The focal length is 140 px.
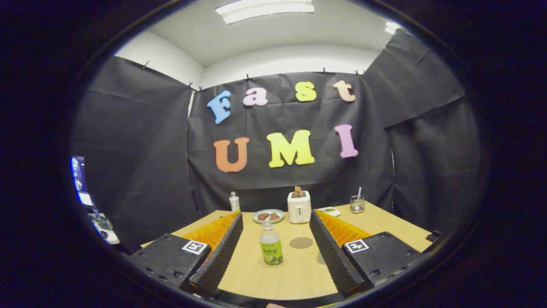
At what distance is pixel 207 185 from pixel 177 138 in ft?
1.663

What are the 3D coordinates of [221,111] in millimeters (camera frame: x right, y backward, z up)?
(-507, -1116, 477)

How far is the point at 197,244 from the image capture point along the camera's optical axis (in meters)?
0.062

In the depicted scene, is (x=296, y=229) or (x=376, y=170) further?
(x=376, y=170)

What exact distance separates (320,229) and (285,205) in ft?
3.000

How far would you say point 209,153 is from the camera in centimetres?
103.5

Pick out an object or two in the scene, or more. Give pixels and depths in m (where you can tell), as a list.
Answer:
- clear bottle (270, 244)
- small glass cup (357, 204)
- small white dish (329, 211)
- wooden table (256, 278)
- white toaster (299, 207): 0.658 m
- small white bottle (234, 202): 0.748 m

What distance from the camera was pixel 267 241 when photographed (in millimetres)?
295

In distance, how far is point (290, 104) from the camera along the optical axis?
43.27 inches

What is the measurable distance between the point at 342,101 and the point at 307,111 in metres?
0.388

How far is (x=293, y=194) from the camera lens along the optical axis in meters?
0.791

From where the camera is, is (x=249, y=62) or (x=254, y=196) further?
(x=249, y=62)

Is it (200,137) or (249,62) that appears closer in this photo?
(200,137)

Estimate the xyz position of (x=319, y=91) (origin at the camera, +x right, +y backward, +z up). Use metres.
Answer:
(0.390, -1.111, 0.703)

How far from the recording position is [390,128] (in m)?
0.915

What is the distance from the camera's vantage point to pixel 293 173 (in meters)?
1.003

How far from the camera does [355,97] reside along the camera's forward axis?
42.31 inches

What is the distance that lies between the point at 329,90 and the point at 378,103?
0.545 meters
